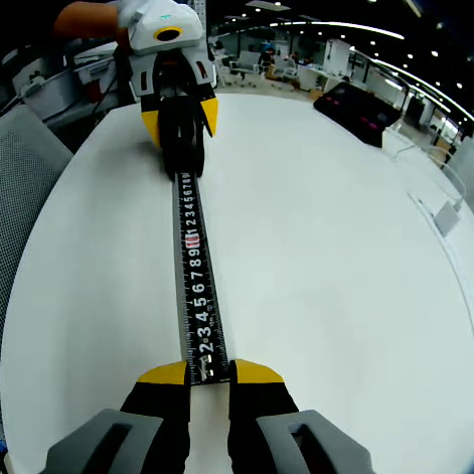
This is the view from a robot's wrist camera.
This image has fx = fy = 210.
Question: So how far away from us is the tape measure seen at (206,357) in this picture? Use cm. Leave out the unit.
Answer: 11.7

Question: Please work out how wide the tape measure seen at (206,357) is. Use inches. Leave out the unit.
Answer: 1.0

